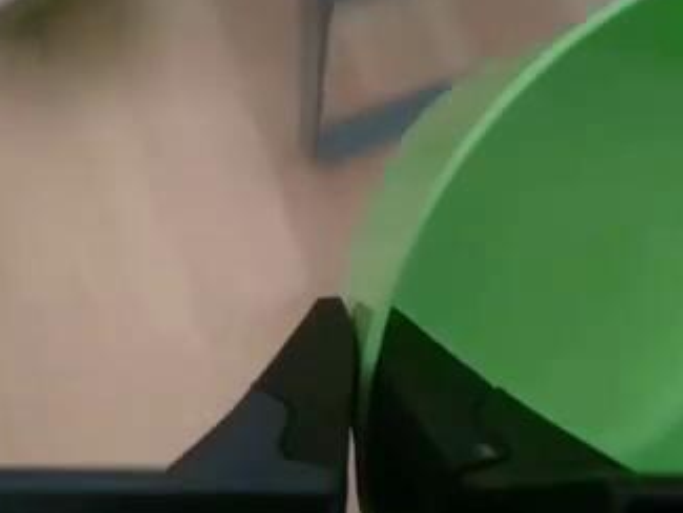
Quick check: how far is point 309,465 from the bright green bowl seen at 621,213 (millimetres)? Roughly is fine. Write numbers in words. One hundred one millimetres
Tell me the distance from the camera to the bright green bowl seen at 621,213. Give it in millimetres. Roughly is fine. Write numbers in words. One hundred thirty-nine millimetres
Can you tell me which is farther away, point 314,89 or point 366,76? Point 366,76
